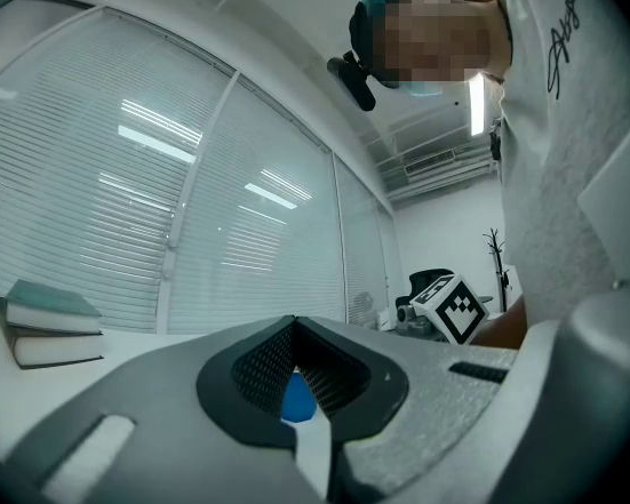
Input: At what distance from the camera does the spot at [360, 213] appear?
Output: 187.6 cm
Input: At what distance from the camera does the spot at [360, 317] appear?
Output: 144.9 cm
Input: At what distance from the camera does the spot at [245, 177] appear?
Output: 75.1 cm
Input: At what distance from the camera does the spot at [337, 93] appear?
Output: 186.8 cm
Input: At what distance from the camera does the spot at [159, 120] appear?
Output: 41.2 cm
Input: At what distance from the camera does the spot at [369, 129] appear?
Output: 247.6 cm
